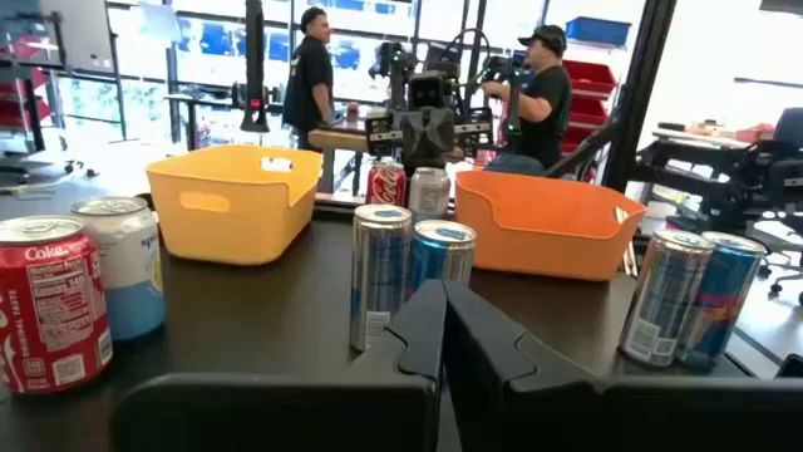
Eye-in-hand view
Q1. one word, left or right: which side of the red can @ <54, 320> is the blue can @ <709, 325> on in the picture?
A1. right

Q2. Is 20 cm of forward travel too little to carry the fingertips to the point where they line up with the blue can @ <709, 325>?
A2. yep

